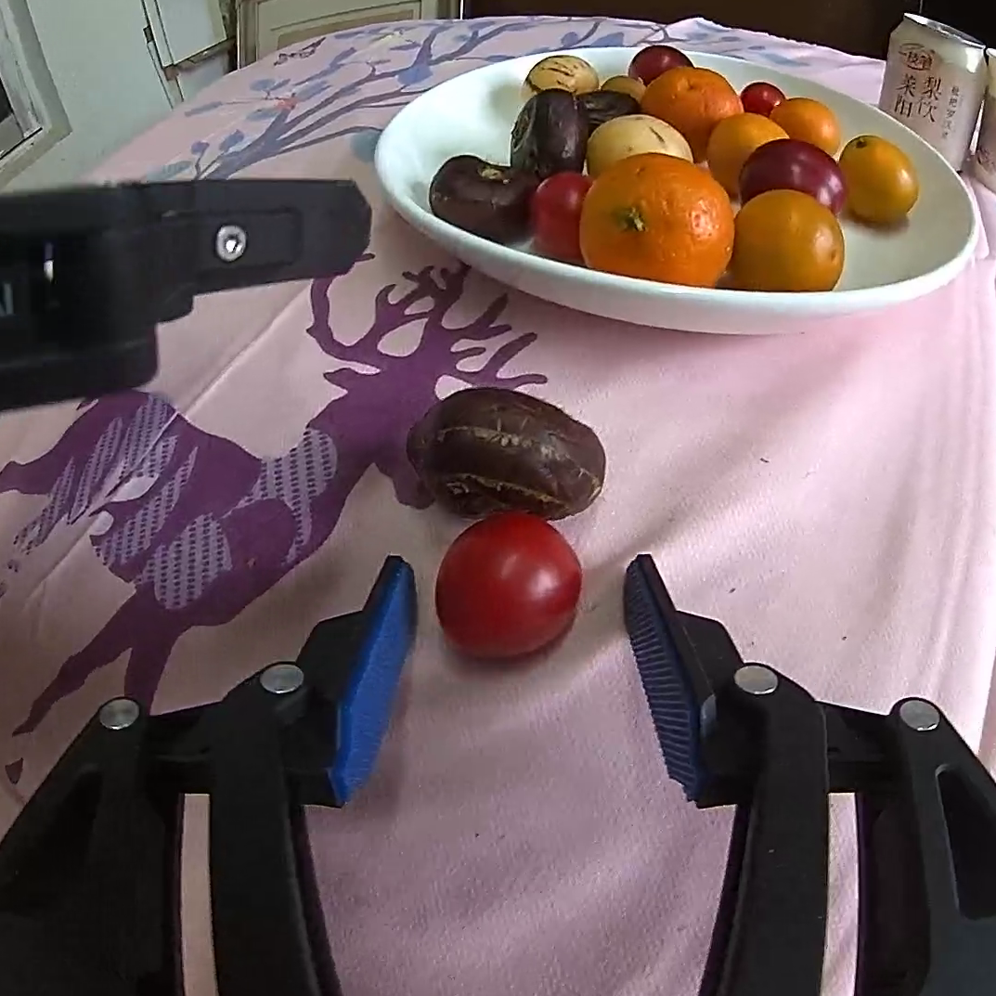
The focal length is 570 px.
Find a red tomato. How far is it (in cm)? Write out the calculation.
Location: (510, 575)
Opposite edges: (508, 512), (508, 657)
Size in the image = 657 - 512 = 145 px
Actual size: about 2.9 cm
Distance from the camera = focal length * actual size / size in the image = 570 * 2.9 / 145 = 11.4 cm
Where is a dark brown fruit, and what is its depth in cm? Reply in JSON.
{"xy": [484, 449], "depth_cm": 11.1}
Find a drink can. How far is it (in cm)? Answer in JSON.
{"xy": [933, 89], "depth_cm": 21.5}
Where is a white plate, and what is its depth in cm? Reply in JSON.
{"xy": [469, 114], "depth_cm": 26.0}
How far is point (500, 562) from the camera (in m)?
0.106
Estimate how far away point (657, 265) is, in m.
0.140
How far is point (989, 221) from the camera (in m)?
0.213
